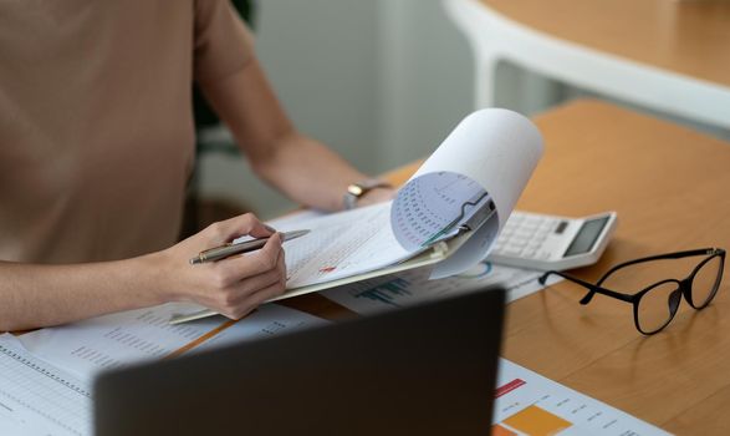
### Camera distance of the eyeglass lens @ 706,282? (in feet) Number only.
5.8

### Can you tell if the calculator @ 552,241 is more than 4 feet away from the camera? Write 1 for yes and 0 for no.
1

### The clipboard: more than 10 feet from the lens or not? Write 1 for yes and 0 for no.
0

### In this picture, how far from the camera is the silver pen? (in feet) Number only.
5.4

